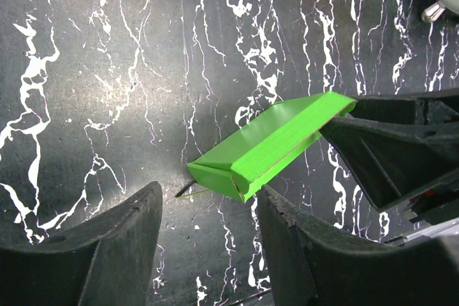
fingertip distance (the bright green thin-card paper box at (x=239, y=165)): 49 mm
